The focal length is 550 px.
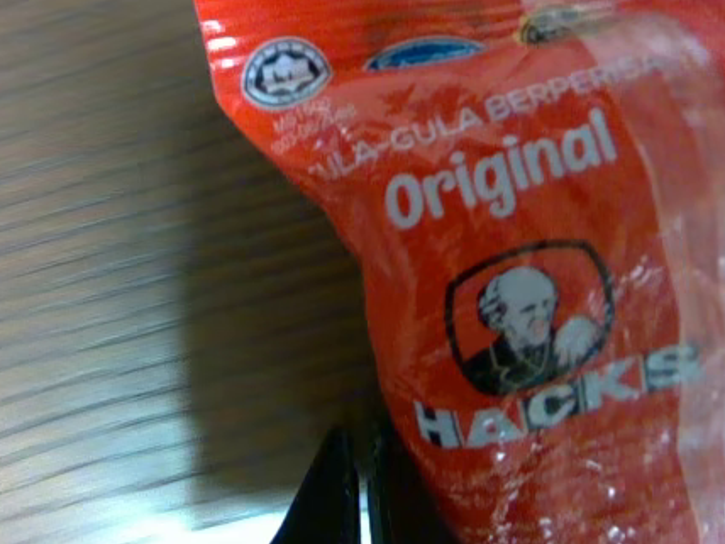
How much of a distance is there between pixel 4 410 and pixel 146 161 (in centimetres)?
5.1

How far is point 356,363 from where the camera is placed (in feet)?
0.32

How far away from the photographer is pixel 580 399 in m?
0.07

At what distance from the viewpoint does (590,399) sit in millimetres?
69

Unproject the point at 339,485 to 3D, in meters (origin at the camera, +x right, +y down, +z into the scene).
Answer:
(-0.003, 0.028, 0.072)

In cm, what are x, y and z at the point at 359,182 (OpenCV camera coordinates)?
(0.0, -1.1, 6.7)

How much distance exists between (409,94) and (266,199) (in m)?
0.03

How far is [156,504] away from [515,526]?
2.53 inches

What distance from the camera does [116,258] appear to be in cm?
9.1

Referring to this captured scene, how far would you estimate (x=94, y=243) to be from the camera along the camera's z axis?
90mm

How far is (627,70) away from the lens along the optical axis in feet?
0.23

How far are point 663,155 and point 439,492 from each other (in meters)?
0.05

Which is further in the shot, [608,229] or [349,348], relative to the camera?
[349,348]

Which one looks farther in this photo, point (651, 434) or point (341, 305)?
point (341, 305)

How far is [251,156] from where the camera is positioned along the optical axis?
3.51 inches

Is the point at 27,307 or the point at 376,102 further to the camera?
the point at 27,307

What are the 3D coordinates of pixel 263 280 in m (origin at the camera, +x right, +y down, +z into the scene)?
(-0.017, 0.001, 0.093)

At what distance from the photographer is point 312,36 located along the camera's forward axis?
77 mm

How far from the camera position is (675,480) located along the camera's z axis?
0.244 ft

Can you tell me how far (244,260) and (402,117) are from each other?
0.125 feet

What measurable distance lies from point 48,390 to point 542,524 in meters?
0.08
